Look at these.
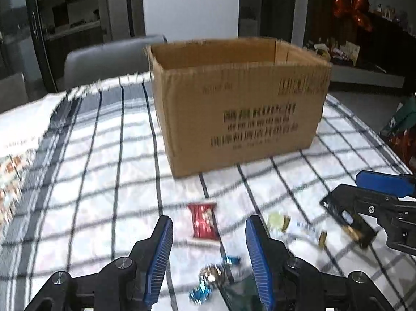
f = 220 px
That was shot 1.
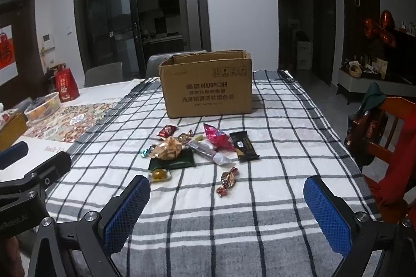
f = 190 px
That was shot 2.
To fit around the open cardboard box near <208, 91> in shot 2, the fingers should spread 234 mm.
